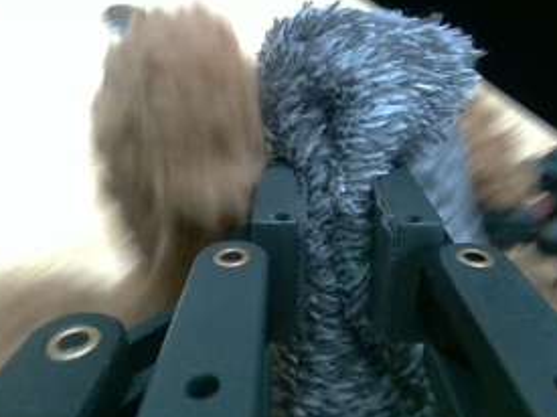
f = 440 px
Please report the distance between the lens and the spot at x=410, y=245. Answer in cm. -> 8.2 centimeters
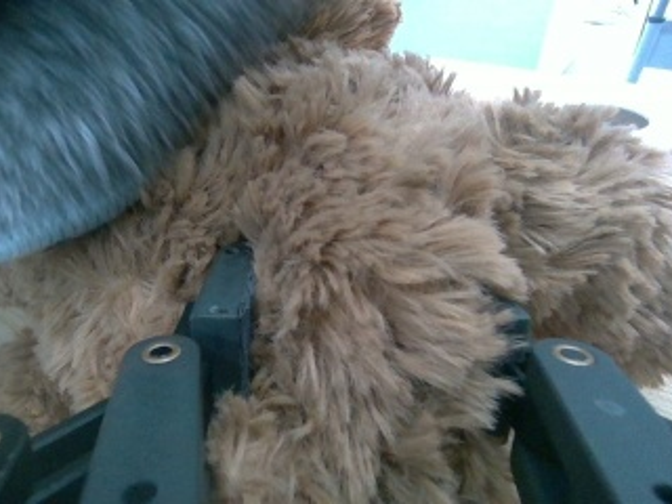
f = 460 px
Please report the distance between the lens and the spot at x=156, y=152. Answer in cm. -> 10.8 centimeters
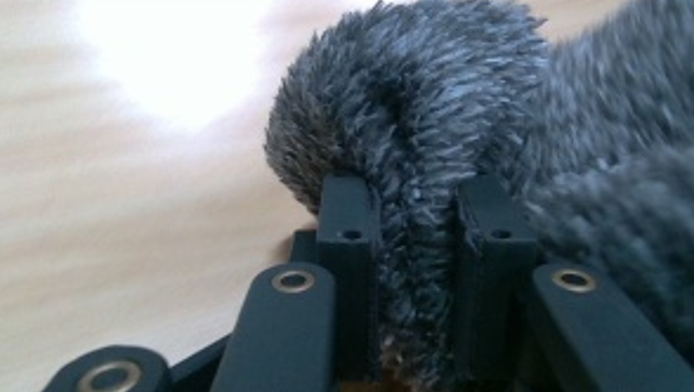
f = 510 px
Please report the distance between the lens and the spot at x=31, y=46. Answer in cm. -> 28.9 centimeters
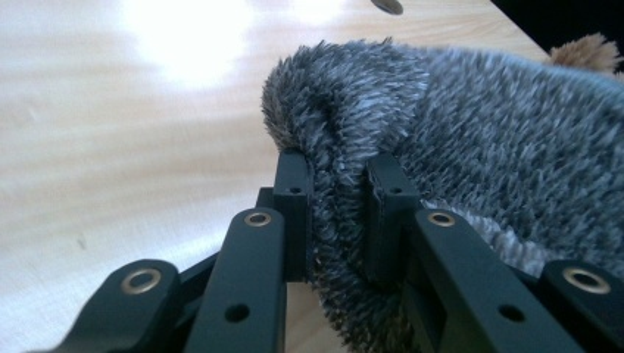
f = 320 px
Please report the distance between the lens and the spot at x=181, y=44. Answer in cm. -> 26.3 centimeters
